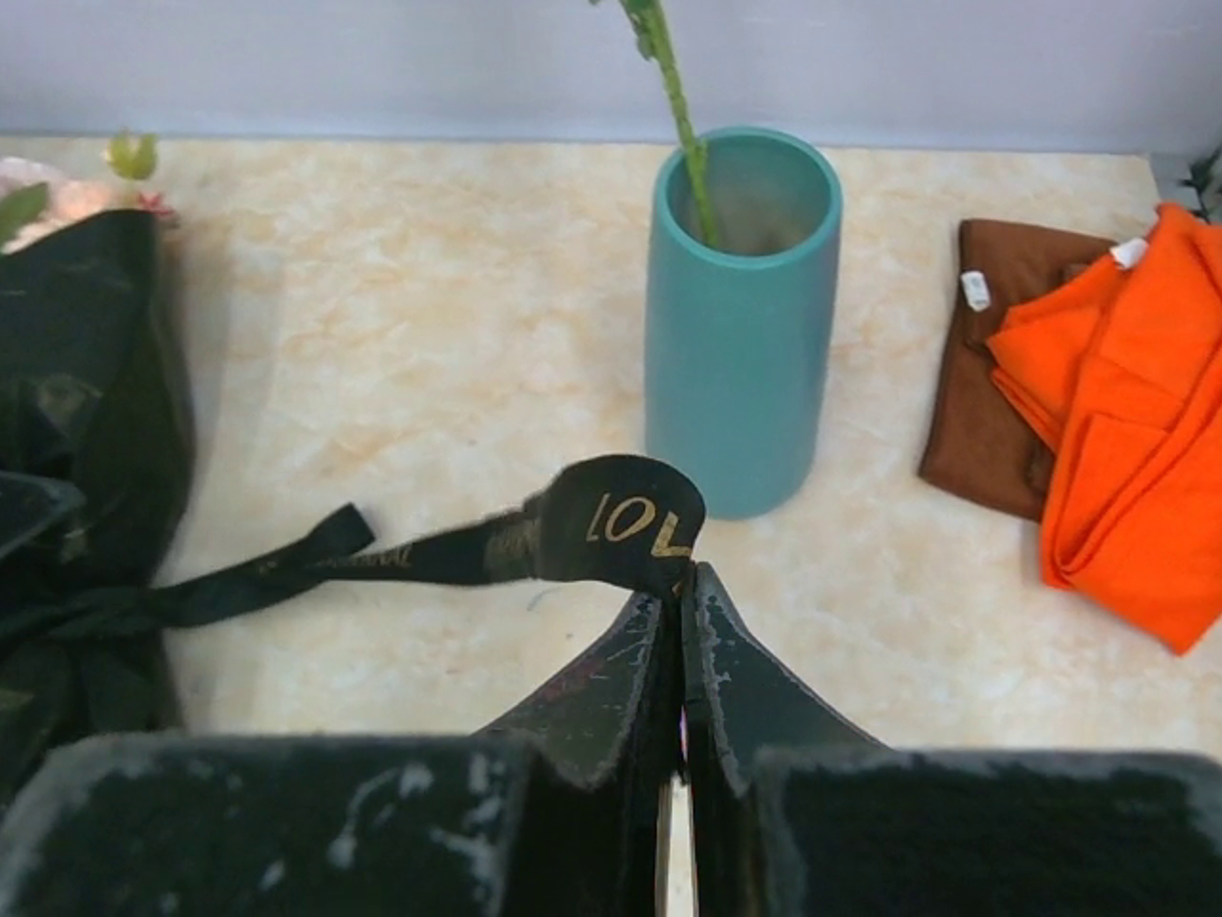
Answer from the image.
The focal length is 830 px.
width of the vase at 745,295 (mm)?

79 millimeters

